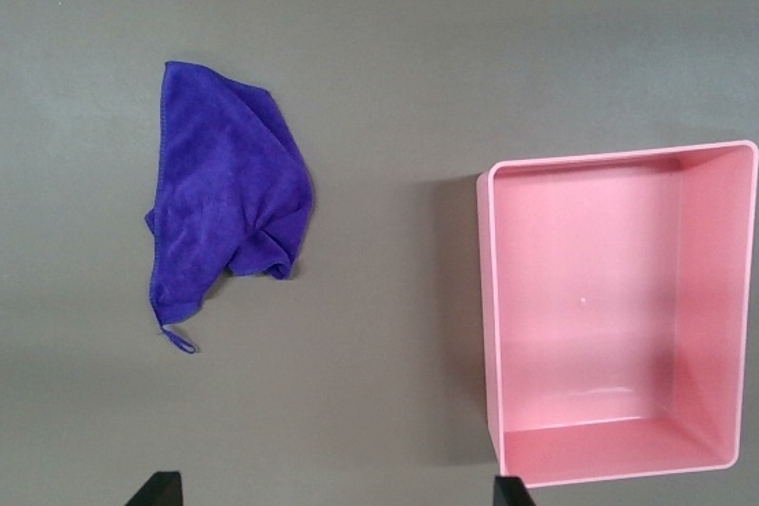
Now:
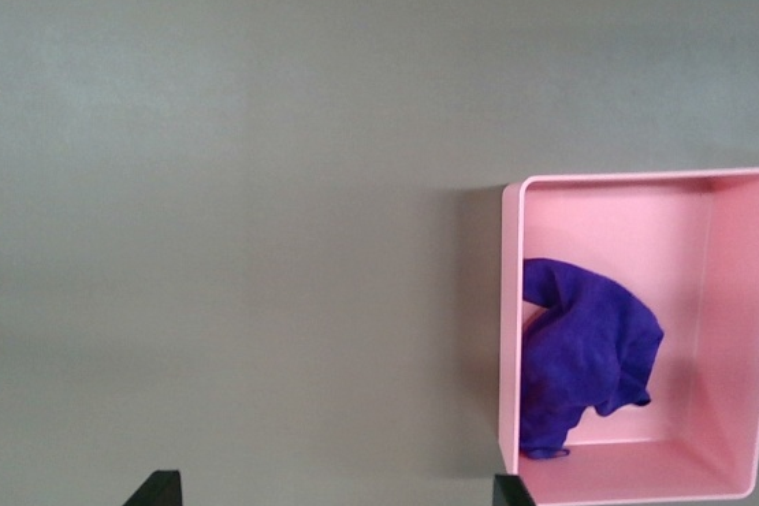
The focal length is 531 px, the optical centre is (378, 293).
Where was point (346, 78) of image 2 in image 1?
[317, 79]
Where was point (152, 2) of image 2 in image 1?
[125, 14]
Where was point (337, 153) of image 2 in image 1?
[312, 152]
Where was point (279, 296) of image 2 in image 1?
[264, 294]
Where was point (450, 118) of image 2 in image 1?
[420, 112]
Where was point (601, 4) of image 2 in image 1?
out of view
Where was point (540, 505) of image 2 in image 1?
[528, 485]
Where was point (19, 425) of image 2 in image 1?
[17, 434]
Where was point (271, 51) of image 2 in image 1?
[243, 56]
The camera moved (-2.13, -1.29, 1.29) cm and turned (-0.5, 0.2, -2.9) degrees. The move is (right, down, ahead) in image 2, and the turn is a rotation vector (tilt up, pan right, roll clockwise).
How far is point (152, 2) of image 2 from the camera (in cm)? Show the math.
Match in image 1: (125, 14)
Lens distortion: small
Corrected for the turn = (125, 14) rotated by (0.5, -0.2, 2.9) degrees = (136, -5)
Parallax in x = 136 - 152 = -16 px
Pixels from centre = 136 - 378 = -242 px
Depth = (focal length × move right - pixels from centre × move ahead) / parallax = (531 × (-2.13) - (-242) × 1.29) / (-16) = (-1131.03 - (-312.18)) / (-16) = -818.85 / (-16) = 51.2 cm
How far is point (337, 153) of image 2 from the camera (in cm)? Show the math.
Match in image 1: (312, 152)
Lens distortion: small
Corrected for the turn = (312, 152) rotated by (0.5, -0.2, 2.9) degrees = (317, 144)
Parallax in x = 317 - 337 = -20 px
Pixels from centre = 317 - 378 = -61 px
Depth = (focal length × move right - pixels from centre × move ahead) / parallax = (531 × (-2.13) - (-61) × 1.29) / (-20) = (-1131.03 - (-78.69)) / (-20) = -1052.34 / (-20) = 52.6 cm
